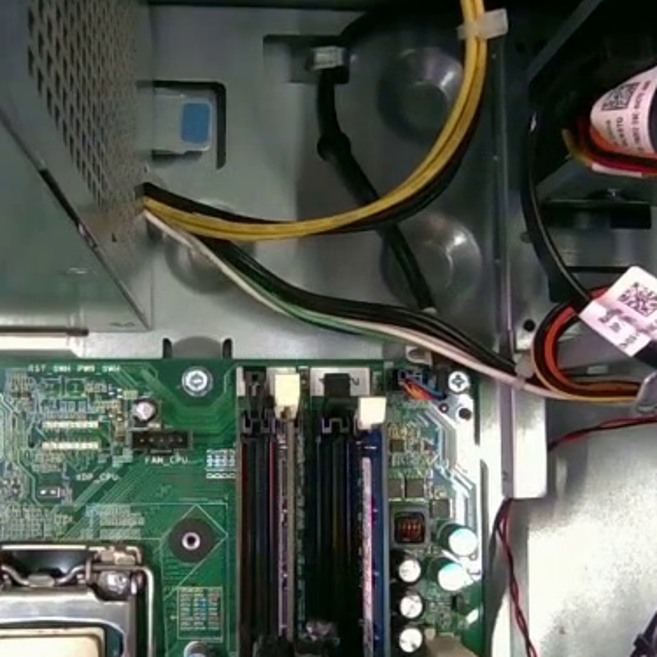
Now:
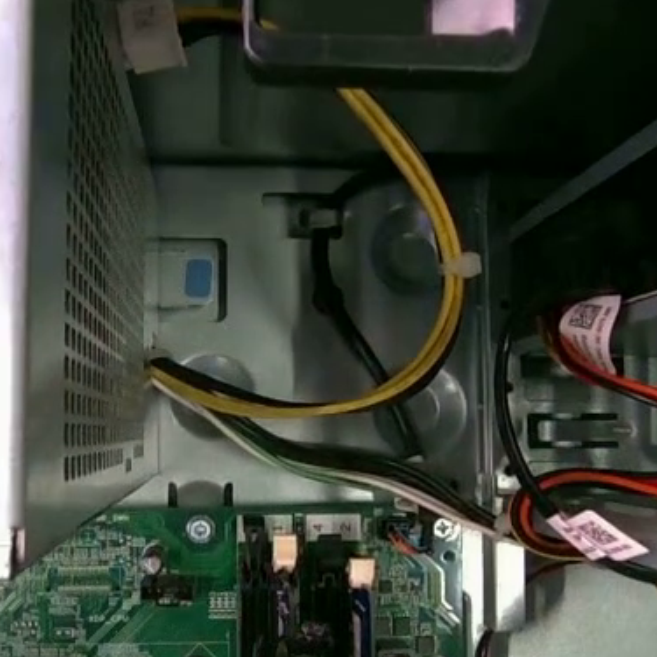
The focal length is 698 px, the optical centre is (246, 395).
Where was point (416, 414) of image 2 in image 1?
[427, 270]
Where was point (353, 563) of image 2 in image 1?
[363, 403]
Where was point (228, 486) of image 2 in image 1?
[227, 342]
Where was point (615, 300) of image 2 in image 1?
[655, 72]
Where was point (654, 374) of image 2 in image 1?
out of view
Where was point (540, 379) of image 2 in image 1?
[562, 229]
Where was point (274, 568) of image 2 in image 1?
[276, 413]
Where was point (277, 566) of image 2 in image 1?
[280, 409]
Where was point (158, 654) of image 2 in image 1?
[151, 515]
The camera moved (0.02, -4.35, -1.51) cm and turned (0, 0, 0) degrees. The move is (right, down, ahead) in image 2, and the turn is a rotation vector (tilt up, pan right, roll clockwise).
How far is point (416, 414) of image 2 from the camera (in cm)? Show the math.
In image 1: (427, 270)
Lens distortion: small
Corrected for the turn = (427, 270) rotated by (0, 0, 0) degrees = (427, 270)
Parallax in y = 270 - 414 = -144 px
Pixels from centre = 270 - 395 = -125 px
Depth = (focal length · move down - pixels from centre · move ahead) / parallax = (698 · (-4.35) - (-125) · (-1.51)) / (-144) = (-3036.3 - 188.75) / (-144) = -3225.05 / (-144) = 22.4 cm
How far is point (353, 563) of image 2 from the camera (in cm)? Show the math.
In image 1: (363, 403)
Lens distortion: small
Corrected for the turn = (363, 403) rotated by (0, 0, 0) degrees = (363, 403)
Parallax in y = 403 - 563 = -160 px
Pixels from centre = 403 - 395 = 8 px
Depth = (focal length · move down - pixels from centre · move ahead) / parallax = (698 · (-4.35) - 8 · (-1.51)) / (-160) = (-3036.3 - (-12.08)) / (-160) = -3024.22 / (-160) = 18.9 cm
